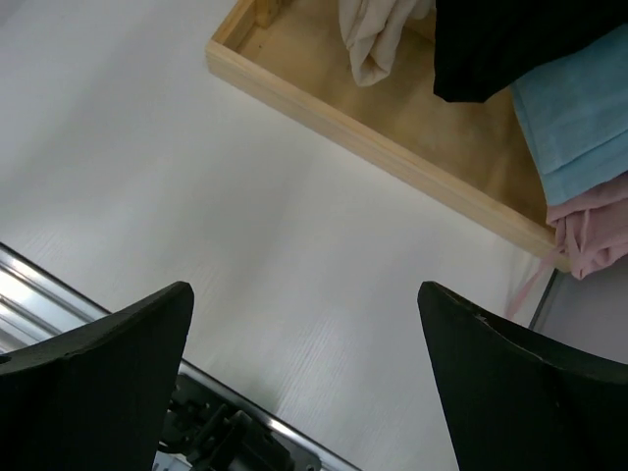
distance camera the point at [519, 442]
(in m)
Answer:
~0.079 metres
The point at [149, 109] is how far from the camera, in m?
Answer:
~0.491 metres
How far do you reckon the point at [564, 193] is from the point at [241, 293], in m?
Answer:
~0.374 metres
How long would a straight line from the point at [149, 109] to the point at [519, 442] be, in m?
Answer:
~0.527 metres
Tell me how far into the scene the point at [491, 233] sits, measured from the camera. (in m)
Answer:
~0.534 metres
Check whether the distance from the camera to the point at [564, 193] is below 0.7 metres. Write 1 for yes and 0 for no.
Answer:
1
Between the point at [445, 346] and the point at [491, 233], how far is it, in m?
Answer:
~0.462 metres
